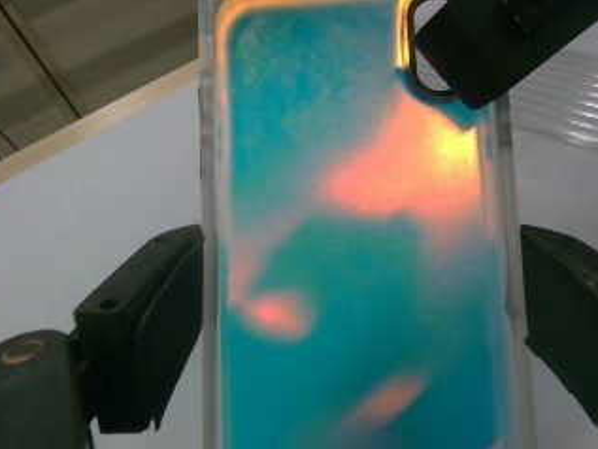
The image puts the case @ (363, 232) at a depth of 0.086 m.
Of the surface at (161, 63) and the surface at (265, 123), the camera is closer to the surface at (265, 123).
The Euclidean distance from the surface at (53, 299) to the case @ (363, 232) measures 0.204 m.
Ranking the surface at (57, 19) and the surface at (53, 299) by depth, the farther comes out as the surface at (57, 19).
The z-distance from the camera to the surface at (157, 370) is 0.072 m.
The actual distance between the surface at (265, 123) and the surface at (57, 19) is close to 1.444 m.
The surface at (442, 406) is at a depth of 0.079 m.
